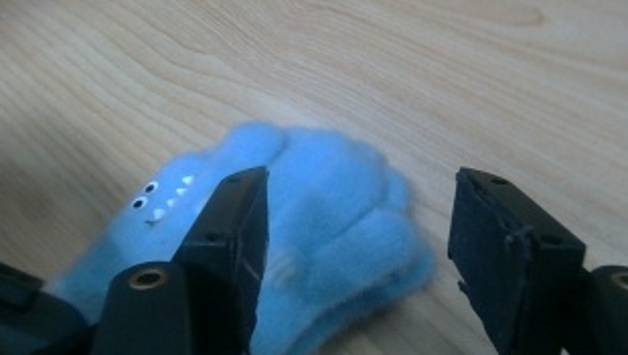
The fluffy light-blue knitted glove at <315, 216> has a depth from the camera of 12.6 cm.
The spot at <345, 78> has a depth from the camera of 17.5 cm.
The spot at <495, 295> has a depth from the camera of 8.1 cm.
The spot at <503, 173> has a depth from the camera of 14.6 cm.
The spot at <132, 272> has a depth from the camera of 6.9 cm.
